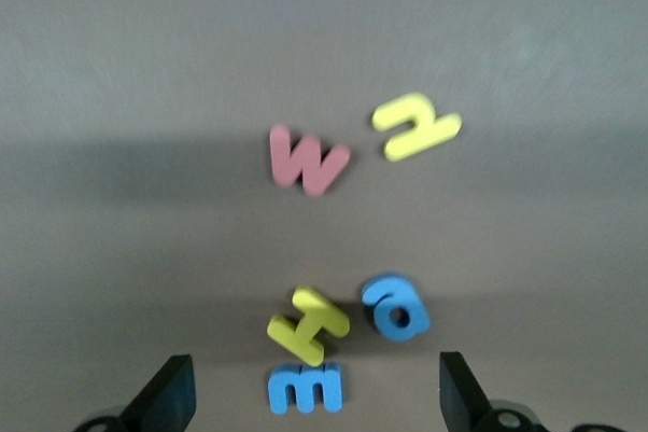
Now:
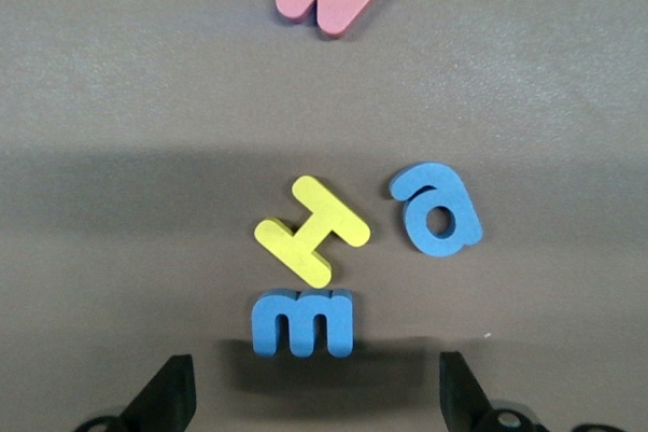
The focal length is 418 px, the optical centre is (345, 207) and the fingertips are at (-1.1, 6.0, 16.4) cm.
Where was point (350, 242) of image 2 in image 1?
[336, 335]
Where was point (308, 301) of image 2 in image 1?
[308, 374]
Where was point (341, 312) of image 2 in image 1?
[332, 381]
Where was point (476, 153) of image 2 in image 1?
[422, 269]
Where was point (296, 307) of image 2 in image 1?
[300, 379]
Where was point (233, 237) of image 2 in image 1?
[251, 333]
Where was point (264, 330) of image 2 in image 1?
[277, 396]
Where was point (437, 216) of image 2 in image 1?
[397, 313]
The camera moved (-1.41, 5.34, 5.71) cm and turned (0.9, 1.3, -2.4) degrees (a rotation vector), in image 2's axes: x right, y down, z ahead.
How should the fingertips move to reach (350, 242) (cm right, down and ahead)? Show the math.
Match in image 1: (336, 335)
Lens distortion: small
Corrected for the turn = (336, 335) rotated by (-0.9, -1.3, 2.4) degrees = (321, 342)
Shift in y = 342 − 242 = 100 px
Pixels from centre = 342 − 207 = 135 px
Depth = (focal length × move down − pixels from centre × move ahead) ÷ shift = (418 × 5.34 − 135 × 5.71) ÷ 100 = (2232.12 − 770.85) ÷ 100 = 1461.27 ÷ 100 = 14.6 cm
Right of the camera = (x − centre x) × depth ÷ focal length = (350 − 345) × 14.6 ÷ 418 = 0.2 cm
Down from the camera = (y − centre y) × depth ÷ focal length = (242 − 207) × 14.6 ÷ 418 = 1.2 cm
Offset = (right, down, depth) − fingertips = (0.2, 1.2, 14.6) − (-1.1, 6.0, 16.4) = (1.3, -4.8, -1.8) cm
Would closing now pinch that exact spot? no
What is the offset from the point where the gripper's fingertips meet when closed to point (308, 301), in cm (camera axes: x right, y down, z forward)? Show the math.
Match in image 1: (308, 374)
Lens distortion: small
Corrected for the turn = (308, 374) rotated by (-0.9, -1.3, 2.4) degrees = (291, 380)
Shift in y = 380 − 301 = 79 px
Pixels from centre = 380 − 207 = 173 px
Depth = (focal length × move down − pixels from centre × move ahead) ÷ shift = (418 × 5.34 − 173 × 5.71) ÷ 79 = (2232.12 − 987.83) ÷ 79 = 1244.29 ÷ 79 = 15.8 cm
Right of the camera = (x − centre x) × depth ÷ focal length = (308 − 345) × 15.8 ÷ 418 = -1.4 cm
Down from the camera = (y − centre y) × depth ÷ focal length = (301 − 207) × 15.8 ÷ 418 = 3.6 cm
Offset = (right, down, depth) − fingertips = (-1.4, 3.6, 15.8) − (-1.1, 6.0, 16.4) = (-0.3, -2.4, -0.6) cm
Would closing now pinch that exact spot? no
